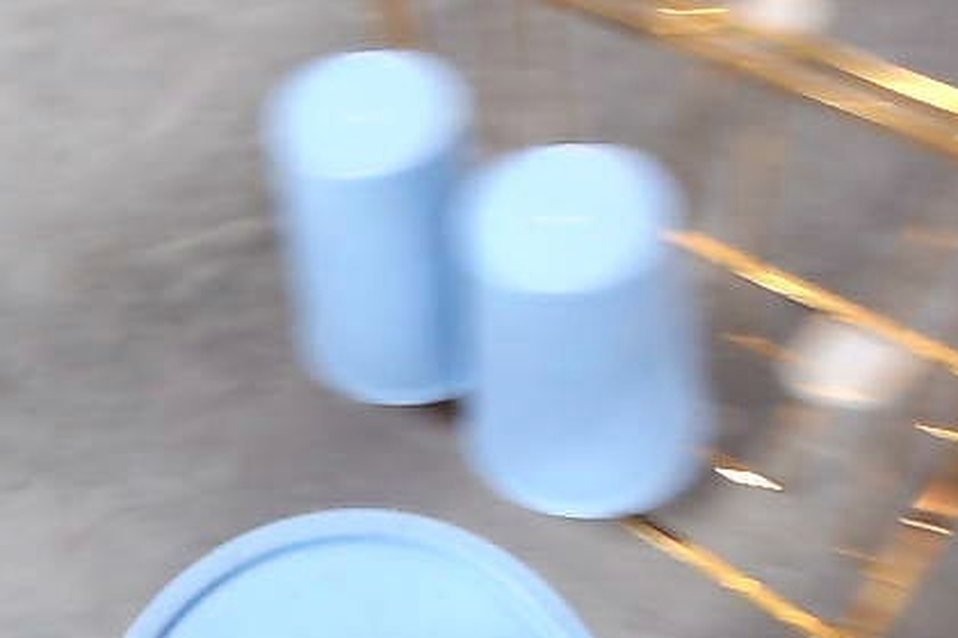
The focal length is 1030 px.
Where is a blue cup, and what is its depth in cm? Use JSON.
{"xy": [363, 128], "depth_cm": 32.1}
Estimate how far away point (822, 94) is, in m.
0.262
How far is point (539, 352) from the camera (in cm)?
30.0
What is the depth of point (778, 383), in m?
0.414
